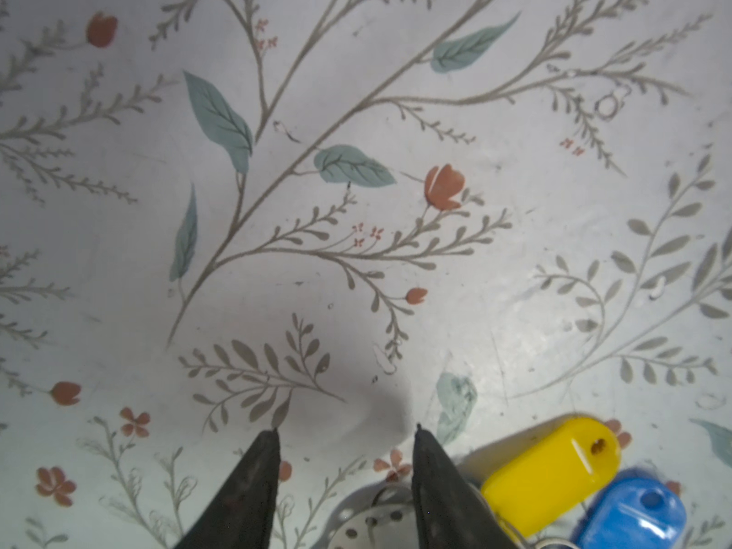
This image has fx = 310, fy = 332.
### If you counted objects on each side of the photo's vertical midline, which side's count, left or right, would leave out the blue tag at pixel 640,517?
left

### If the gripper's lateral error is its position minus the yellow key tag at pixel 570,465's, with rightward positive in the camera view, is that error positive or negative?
negative

